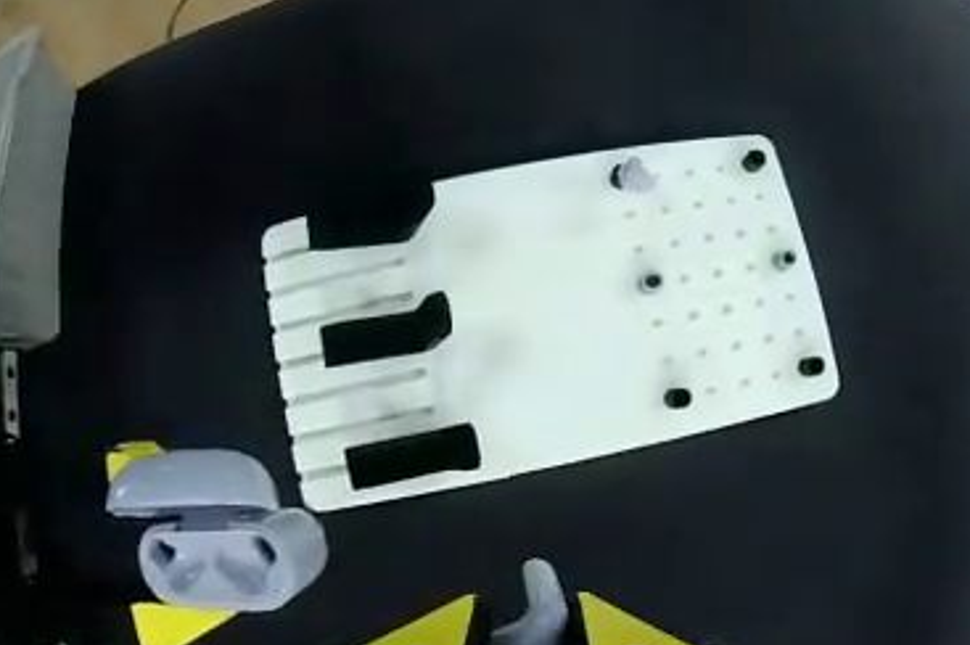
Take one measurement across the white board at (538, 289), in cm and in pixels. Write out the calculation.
Actual span ≈ 15.6 cm
Edges: (512, 168), (575, 460)
Span in the image = √((575 − 512)² + (460 − 168)²) = 299 px
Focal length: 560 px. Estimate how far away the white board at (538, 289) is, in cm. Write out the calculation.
Distance = focal length × actual span ÷ span in the image = 560 × 15.6 ÷ 299 = 29.2 cm
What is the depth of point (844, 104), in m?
0.295
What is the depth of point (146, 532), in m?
0.116
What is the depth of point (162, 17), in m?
1.011
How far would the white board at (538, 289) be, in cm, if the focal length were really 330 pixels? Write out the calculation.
Distance = focal length × actual span ÷ span in the image = 330 × 15.6 ÷ 299 = 17.2 cm
